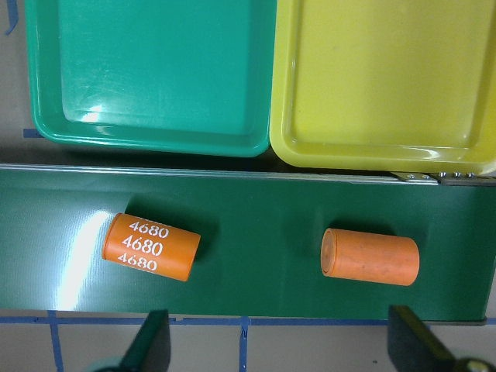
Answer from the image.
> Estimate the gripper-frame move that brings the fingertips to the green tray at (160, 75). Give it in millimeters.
107 mm to the left, 149 mm up, 240 mm forward.
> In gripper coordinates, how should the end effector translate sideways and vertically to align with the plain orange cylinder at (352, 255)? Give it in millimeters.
82 mm to the right, 25 mm down.
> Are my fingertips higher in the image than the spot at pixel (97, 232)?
No.
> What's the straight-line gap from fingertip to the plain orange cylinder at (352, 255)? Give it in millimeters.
191 mm.
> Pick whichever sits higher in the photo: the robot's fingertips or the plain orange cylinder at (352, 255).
The plain orange cylinder at (352, 255).
